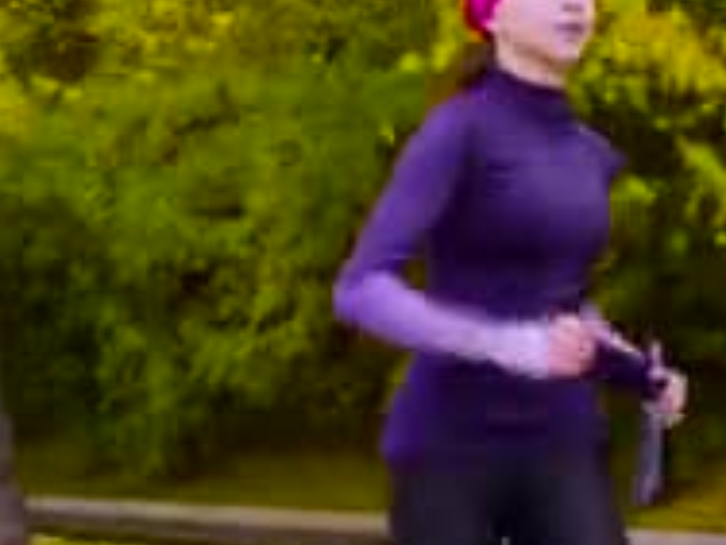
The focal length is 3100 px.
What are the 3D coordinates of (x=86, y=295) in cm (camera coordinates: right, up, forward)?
(-428, -36, 4809)

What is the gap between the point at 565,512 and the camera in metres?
6.47

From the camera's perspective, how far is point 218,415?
46.9 meters

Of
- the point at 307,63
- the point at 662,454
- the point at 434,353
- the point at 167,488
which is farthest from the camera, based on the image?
the point at 167,488

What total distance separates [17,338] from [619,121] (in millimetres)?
20826

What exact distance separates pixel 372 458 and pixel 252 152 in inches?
531

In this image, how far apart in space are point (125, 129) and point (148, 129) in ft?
3.20

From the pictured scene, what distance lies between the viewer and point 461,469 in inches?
255

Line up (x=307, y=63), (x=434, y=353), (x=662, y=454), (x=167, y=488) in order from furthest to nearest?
(x=167, y=488) → (x=662, y=454) → (x=307, y=63) → (x=434, y=353)

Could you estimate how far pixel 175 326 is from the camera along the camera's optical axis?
4497 centimetres

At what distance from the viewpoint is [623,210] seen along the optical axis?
31831 millimetres

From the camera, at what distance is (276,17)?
73.9 feet

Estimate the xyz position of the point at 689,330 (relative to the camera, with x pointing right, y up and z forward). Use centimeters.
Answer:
(403, -71, 3815)

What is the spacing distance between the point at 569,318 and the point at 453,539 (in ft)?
2.02

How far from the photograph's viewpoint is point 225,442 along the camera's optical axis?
1881 inches

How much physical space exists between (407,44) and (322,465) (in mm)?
18615

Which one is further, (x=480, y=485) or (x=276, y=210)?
(x=276, y=210)

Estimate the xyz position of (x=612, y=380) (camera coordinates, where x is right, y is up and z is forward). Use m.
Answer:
(0.53, -0.23, 6.52)

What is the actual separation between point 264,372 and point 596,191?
33672 millimetres

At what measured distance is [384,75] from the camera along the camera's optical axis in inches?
1213

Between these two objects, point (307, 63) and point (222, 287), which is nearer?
point (307, 63)

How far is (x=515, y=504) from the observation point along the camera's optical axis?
21.3ft

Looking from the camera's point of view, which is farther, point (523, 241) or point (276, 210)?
point (276, 210)
